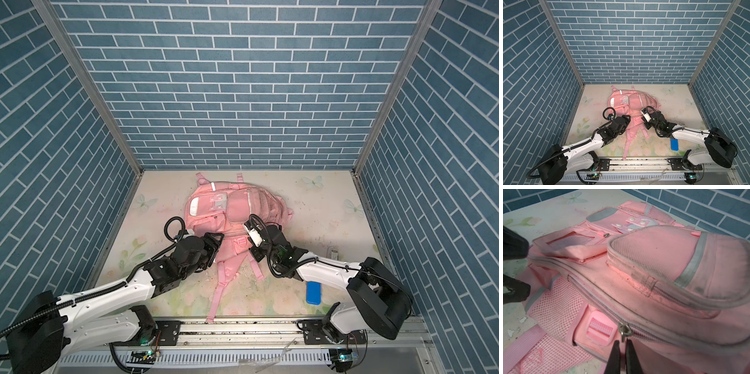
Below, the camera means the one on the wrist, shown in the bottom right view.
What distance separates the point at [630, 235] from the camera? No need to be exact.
157 millimeters

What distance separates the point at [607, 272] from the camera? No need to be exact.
128 millimeters

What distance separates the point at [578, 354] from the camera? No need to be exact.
154 millimeters

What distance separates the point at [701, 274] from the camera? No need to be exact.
112 millimeters

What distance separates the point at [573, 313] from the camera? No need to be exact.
129 millimeters

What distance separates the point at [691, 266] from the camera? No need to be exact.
122 millimeters

